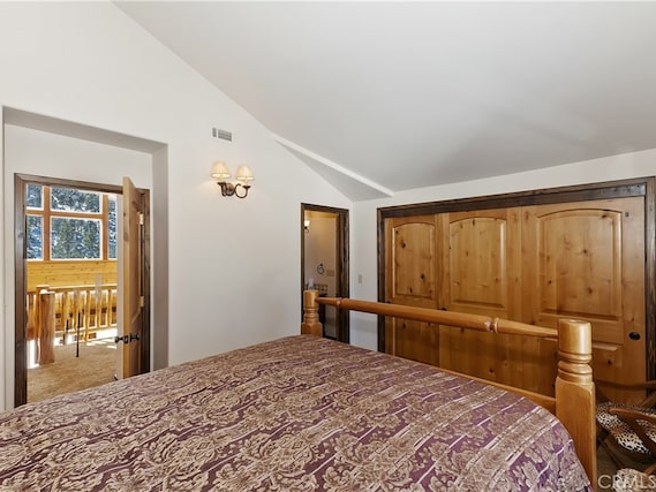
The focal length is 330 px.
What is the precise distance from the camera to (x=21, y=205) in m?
2.49

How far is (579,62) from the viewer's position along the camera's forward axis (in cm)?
172

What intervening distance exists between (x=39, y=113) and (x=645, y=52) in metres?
3.54

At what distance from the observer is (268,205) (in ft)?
11.4

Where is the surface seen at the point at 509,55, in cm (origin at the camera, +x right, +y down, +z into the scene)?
(102, -107, 181)

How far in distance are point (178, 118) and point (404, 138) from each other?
1.96 m

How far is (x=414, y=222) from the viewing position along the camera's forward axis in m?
3.76

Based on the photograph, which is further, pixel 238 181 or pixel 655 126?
pixel 238 181

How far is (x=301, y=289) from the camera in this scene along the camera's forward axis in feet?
12.3

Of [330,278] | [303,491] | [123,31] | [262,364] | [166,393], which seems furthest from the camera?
[330,278]

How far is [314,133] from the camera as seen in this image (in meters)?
3.23

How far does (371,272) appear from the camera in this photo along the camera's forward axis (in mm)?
4151

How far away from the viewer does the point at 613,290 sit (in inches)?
95.3

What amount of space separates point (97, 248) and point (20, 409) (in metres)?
6.07

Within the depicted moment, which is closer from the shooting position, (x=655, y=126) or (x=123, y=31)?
(x=655, y=126)

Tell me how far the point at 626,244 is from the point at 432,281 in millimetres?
1664

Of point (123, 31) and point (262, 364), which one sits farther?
point (123, 31)

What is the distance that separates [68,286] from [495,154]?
22.6ft

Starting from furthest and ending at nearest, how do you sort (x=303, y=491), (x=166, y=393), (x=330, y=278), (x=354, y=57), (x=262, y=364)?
(x=330, y=278) > (x=354, y=57) > (x=262, y=364) > (x=166, y=393) > (x=303, y=491)

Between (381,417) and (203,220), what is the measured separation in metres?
2.43

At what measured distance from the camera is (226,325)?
3.14m

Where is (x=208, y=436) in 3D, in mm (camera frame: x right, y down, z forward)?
(-388, 618, 1081)

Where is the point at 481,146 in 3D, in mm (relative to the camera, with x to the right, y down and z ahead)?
(1257, -810, 2648)
